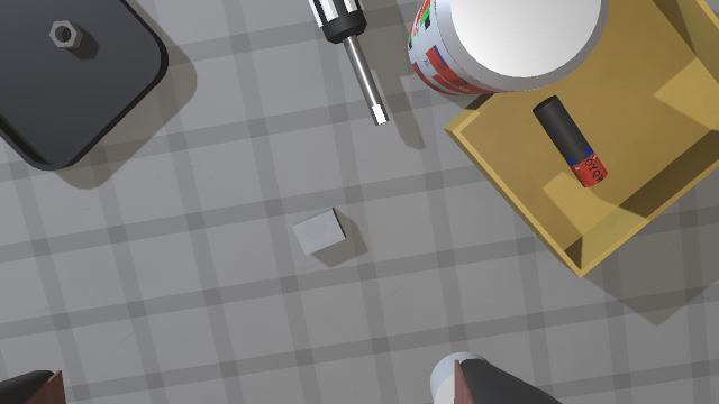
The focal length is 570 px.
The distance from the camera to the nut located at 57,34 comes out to 29.9 cm.
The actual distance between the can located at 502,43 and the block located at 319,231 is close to 16.7 cm.
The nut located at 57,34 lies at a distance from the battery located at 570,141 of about 27.2 cm.
